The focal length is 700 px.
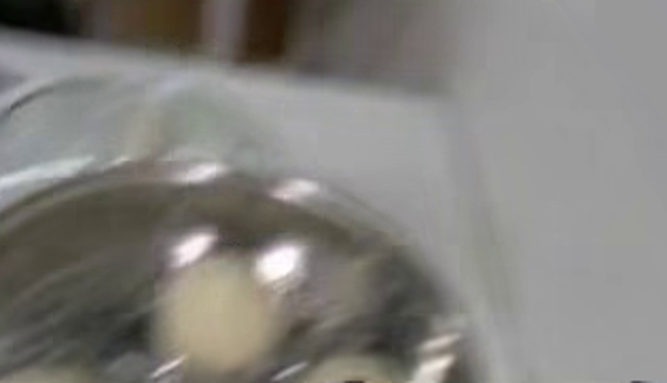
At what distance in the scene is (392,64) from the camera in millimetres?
1234

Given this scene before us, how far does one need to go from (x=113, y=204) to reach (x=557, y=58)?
468mm

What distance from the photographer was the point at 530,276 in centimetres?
71.6

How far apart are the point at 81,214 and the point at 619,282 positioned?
16.17 inches

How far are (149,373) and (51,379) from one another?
49 mm

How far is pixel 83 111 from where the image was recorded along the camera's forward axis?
775 millimetres

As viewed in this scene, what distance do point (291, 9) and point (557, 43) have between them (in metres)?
0.887

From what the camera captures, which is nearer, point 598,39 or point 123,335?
point 123,335

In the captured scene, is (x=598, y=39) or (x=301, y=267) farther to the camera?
(x=598, y=39)

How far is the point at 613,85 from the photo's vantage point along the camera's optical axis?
0.603 metres

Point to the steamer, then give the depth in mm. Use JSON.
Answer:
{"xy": [13, 295], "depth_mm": 419}

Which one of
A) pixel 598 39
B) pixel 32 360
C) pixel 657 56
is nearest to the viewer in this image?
pixel 32 360

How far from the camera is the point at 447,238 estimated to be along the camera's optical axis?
74.7 cm

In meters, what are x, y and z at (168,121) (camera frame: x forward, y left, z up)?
(0.784, 0.167, 0.071)

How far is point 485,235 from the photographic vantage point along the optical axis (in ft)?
2.492

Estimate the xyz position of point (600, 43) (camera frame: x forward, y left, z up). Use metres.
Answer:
(0.629, -0.248, 0.139)

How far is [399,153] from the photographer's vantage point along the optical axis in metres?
0.825

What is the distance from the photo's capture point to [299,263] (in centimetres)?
46.6
